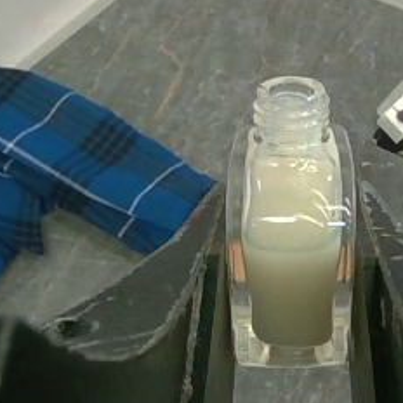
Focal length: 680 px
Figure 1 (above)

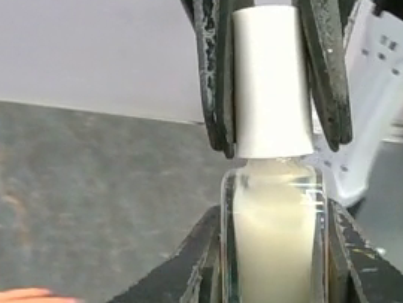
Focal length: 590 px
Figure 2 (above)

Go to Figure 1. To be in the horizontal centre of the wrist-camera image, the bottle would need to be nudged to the left.
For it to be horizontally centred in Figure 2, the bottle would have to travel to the left.
